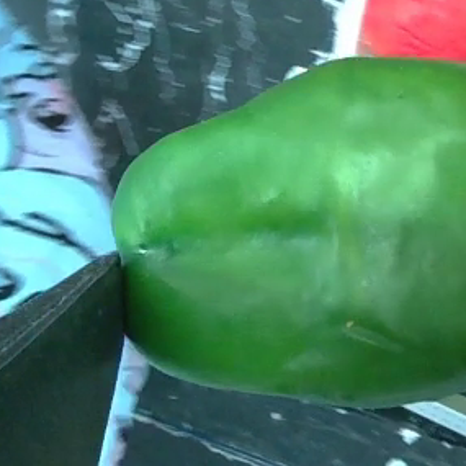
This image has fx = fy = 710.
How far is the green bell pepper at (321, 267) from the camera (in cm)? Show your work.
True size ≈ 6.2 cm
Endpoints: (321, 64), (321, 403)
Apparent size = 403 - 64 = 339 px
Depth = focal length · true size / apparent size = 710 · 6.2 / 339 = 13.0 cm
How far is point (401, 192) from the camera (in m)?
0.121
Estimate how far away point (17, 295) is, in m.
0.327
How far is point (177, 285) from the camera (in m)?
0.131
